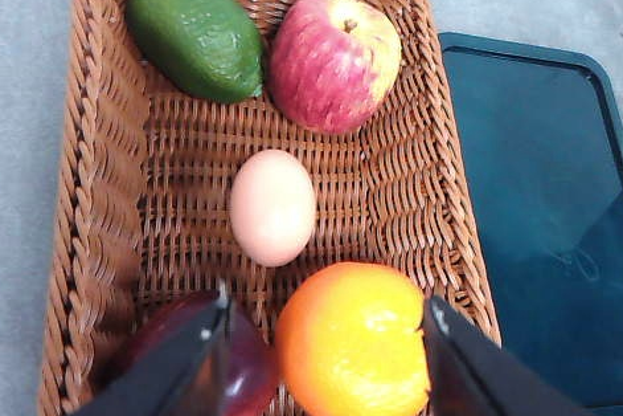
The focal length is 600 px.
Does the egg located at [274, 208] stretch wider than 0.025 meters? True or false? true
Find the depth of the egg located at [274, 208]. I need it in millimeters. ~291 millimeters
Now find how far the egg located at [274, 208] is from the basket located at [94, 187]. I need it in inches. ~3.2 inches
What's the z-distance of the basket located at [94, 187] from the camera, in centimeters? ~25.5 centimeters
